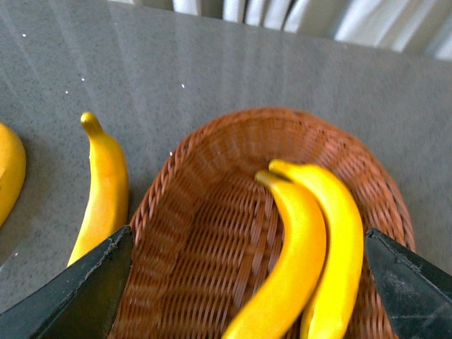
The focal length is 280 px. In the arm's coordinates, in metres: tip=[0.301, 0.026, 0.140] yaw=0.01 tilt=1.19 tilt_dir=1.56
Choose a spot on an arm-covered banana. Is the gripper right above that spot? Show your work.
Arm-covered banana: at (327, 313)
Where the gripper would land: (221, 328)
Gap right in the picture ≈ 0.083 m
Gap up in the picture ≈ 0.005 m
Picture right, in the arm's axes = (cos(yaw), sin(yaw)) = (cos(0.01), sin(0.01)) = (1.000, 0.010)
Picture up, in the arm's axes = (-sin(yaw), cos(yaw)) = (-0.010, 1.000)
Move = gap right · picture right + gap up · picture up = 0.083 · (1.000, 0.010) + 0.005 · (-0.010, 1.000) = (0.083, 0.006) m
Goal = tip + move = (0.301, 0.026) + (0.083, 0.006) = (0.384, 0.032) m
Distance to move = √(0.083² + 0.006²) = 0.083 m
Lined up (within 0.02 m)? 0.083 ≥ 0.02, so no
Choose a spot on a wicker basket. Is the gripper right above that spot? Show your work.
Wicker basket: at (206, 224)
Where the gripper would land: (221, 328)
Gap right in the picture ≈ -0.018 m
Gap up in the picture ≈ 0.098 m
Picture right, in the arm's axes = (cos(yaw), sin(yaw)) = (cos(0.01), sin(0.01)) = (1.000, 0.010)
Picture up, in the arm's axes = (-sin(yaw), cos(yaw)) = (-0.010, 1.000)
Move = gap right · picture right + gap up · picture up = -0.018 · (1.000, 0.010) + 0.098 · (-0.010, 1.000) = (-0.019, 0.098) m
Goal = tip + move = (0.301, 0.026) + (-0.019, 0.098) = (0.282, 0.124) m
Distance to move = √((-0.019)² + 0.098²) = 0.100 m
Lined up (within 0.02 m)? 0.100 ≥ 0.02, so no
